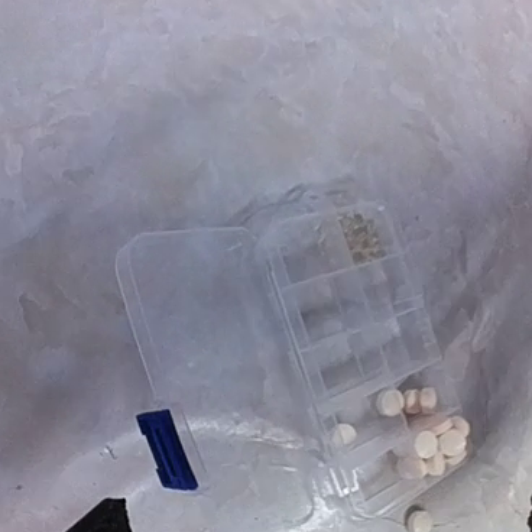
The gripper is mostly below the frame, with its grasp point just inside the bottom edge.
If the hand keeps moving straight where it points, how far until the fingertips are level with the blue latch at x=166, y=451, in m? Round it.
0.04 meters
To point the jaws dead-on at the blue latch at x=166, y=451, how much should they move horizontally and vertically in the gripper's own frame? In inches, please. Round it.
left: 2 inches / down: 1 inch
